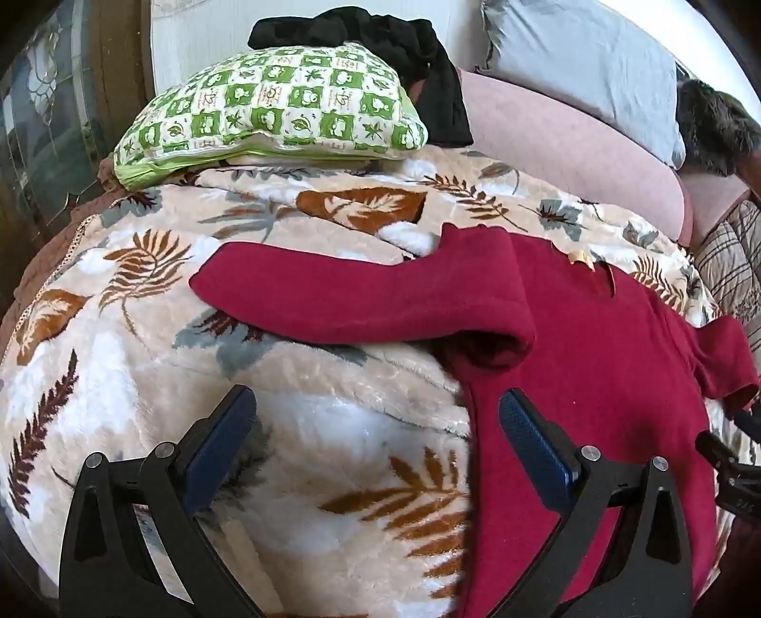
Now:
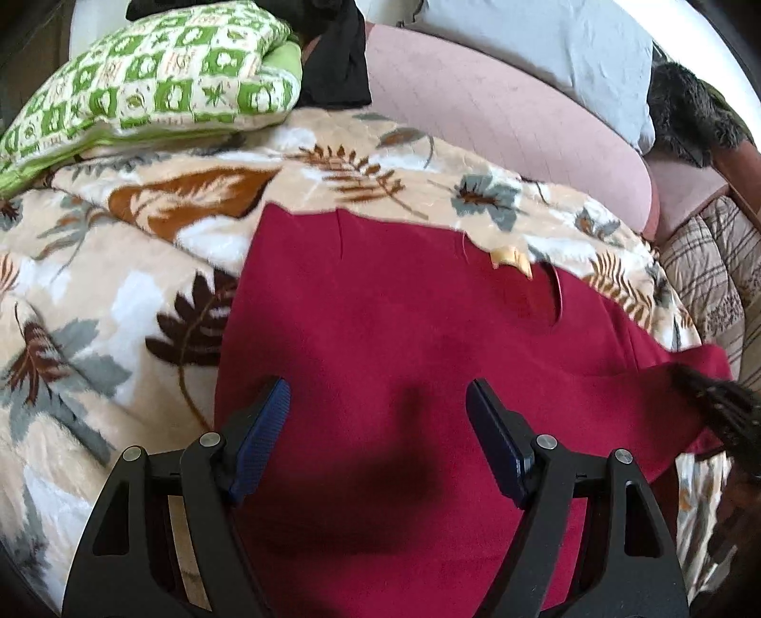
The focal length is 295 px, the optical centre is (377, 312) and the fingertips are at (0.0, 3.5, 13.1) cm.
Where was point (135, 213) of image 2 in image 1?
[332, 212]
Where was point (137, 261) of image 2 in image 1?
[346, 245]
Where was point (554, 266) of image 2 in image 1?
[609, 265]
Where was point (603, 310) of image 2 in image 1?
[645, 297]
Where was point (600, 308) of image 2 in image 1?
[642, 295]
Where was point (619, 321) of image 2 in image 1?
[657, 306]
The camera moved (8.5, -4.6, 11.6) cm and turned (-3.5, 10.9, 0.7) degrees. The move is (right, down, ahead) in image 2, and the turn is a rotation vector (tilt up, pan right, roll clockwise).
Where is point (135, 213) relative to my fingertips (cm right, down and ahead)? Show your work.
Same point in image 1: (332, 212)
Lens distortion: too large to triangulate
Depth ≈ 16.2 cm
Right of the camera ≈ -19.0 cm
Down from the camera ≈ -7.8 cm
From the fingertips = (right, down, depth) − fingertips = (-19.0, -7.8, 16.2) − (0.0, 3.5, 13.1) = (-19.0, -11.3, 3.1) cm
Would the fingertips close on that exact spot? no
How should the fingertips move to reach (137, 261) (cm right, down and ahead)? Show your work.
Same point in image 1: (346, 245)
Lens distortion: too large to triangulate
Depth ≈ 15.2 cm
Right of the camera ≈ -16.7 cm
Down from the camera ≈ -3.6 cm
From the fingertips = (right, down, depth) − fingertips = (-16.7, -3.6, 15.2) − (0.0, 3.5, 13.1) = (-16.7, -7.1, 2.1) cm
Would the fingertips close on that exact spot? no
